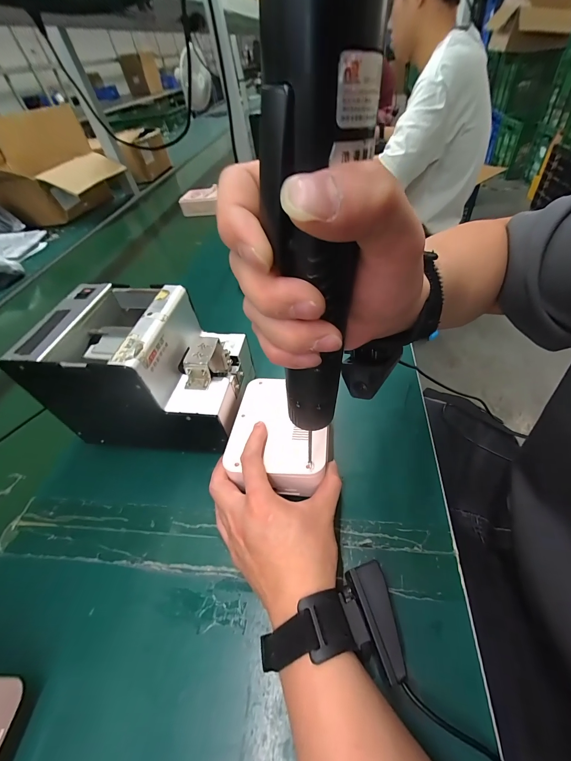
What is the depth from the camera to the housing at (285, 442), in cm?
31.6
